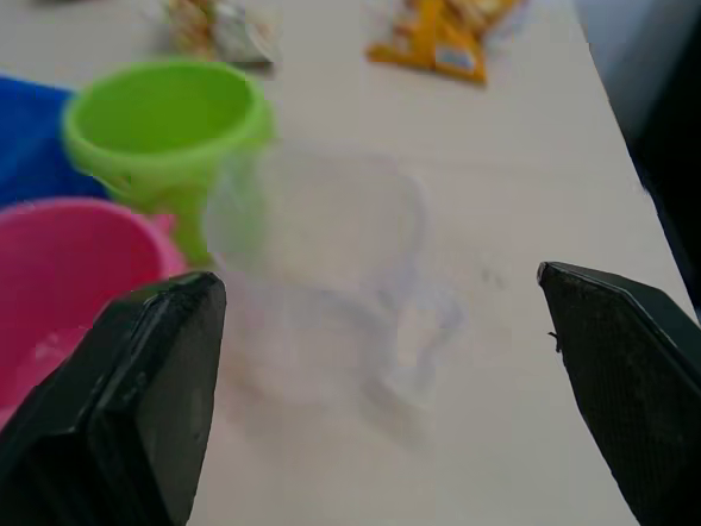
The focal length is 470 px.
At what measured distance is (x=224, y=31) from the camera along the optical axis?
46.4 centimetres

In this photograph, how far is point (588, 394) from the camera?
0.262ft

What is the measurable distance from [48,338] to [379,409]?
0.177 meters

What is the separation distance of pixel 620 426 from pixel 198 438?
6.7 centimetres

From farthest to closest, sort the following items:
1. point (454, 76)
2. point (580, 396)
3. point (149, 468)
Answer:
point (454, 76) > point (580, 396) > point (149, 468)

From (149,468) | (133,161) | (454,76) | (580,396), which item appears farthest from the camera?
(454,76)

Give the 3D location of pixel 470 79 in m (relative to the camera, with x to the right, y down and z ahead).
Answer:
(0.131, -0.200, 0.505)

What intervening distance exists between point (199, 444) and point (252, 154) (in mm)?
199

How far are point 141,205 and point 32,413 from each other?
20.9cm

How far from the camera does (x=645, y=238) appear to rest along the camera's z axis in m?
0.359

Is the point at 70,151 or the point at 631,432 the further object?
the point at 70,151

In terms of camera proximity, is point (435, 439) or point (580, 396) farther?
point (435, 439)

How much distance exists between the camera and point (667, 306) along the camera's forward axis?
6.8 cm

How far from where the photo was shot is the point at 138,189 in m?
0.239

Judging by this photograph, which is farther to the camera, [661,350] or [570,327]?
[570,327]

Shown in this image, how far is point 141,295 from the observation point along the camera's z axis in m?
0.074

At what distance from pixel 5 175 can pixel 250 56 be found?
11.67 inches

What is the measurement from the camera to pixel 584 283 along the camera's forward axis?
0.082 m

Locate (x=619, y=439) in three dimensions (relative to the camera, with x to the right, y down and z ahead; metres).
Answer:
(0.042, 0.027, 0.071)

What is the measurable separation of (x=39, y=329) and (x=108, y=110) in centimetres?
12.9

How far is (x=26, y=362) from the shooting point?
23.5 centimetres

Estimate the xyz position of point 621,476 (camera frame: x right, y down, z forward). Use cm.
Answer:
(4.2, 3.3, 7.0)

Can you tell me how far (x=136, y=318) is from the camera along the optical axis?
0.068 m
